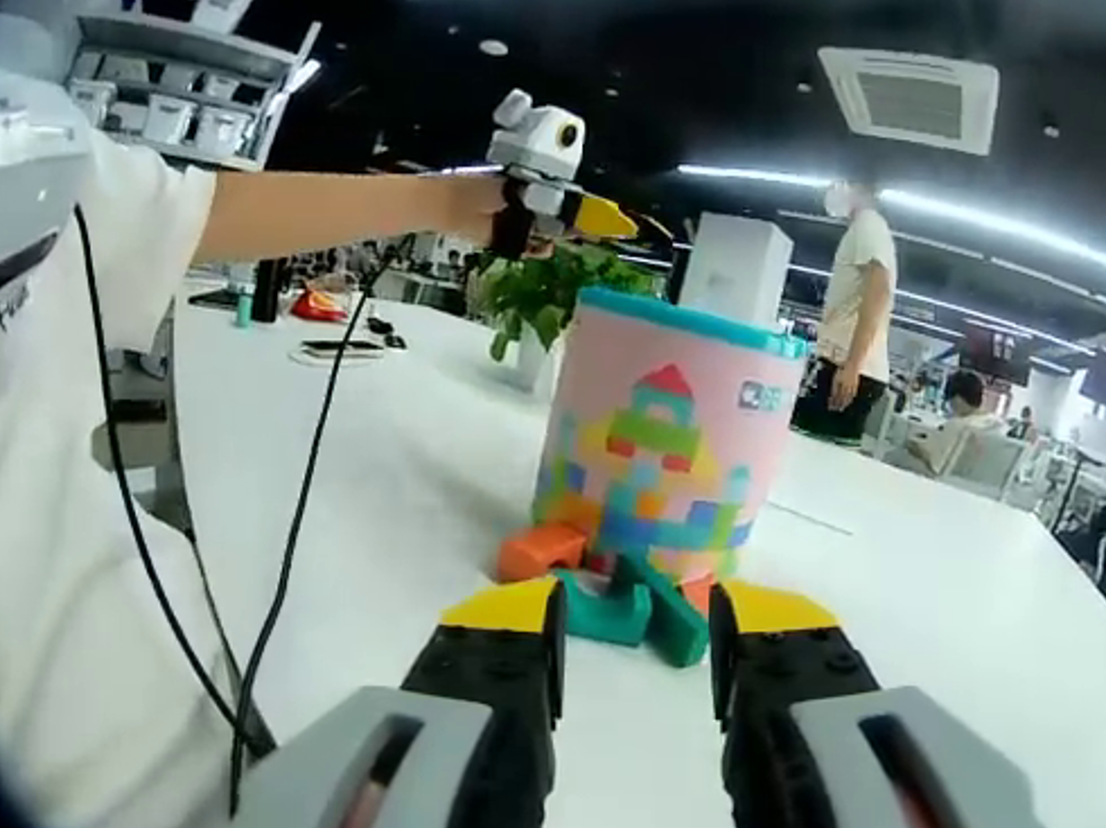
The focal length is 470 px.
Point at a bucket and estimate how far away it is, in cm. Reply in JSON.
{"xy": [676, 395], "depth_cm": 31.1}
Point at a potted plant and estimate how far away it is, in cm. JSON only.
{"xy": [529, 294], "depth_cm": 79.6}
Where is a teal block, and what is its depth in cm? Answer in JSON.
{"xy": [610, 619], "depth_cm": 25.4}
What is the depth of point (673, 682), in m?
0.225
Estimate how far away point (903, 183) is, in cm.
325.4
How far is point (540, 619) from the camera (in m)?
0.087
